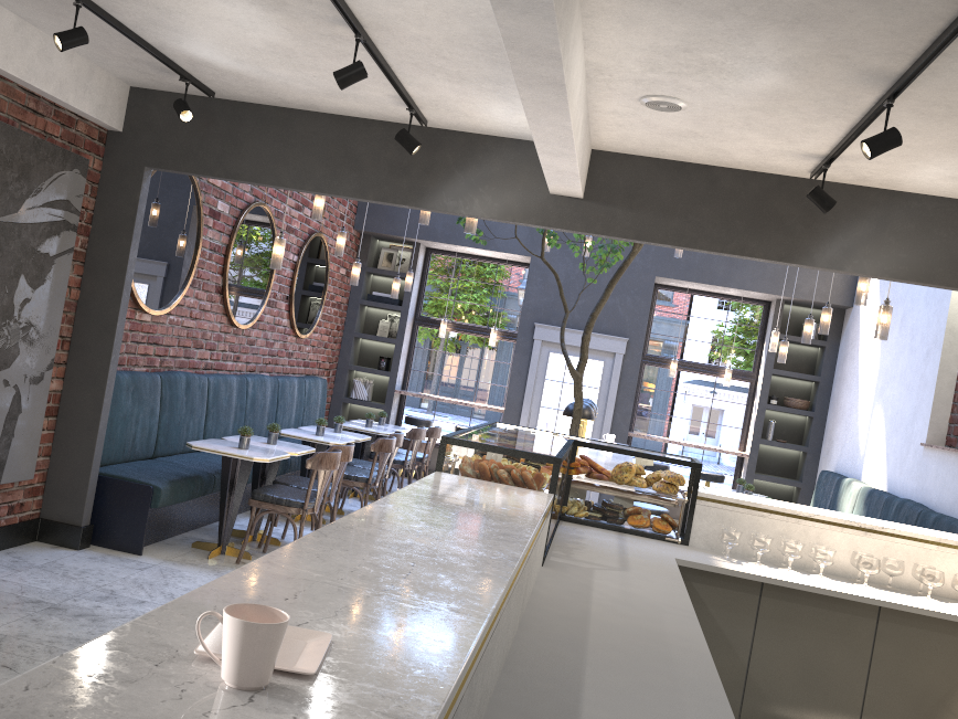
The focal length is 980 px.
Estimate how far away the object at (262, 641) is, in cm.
141.6
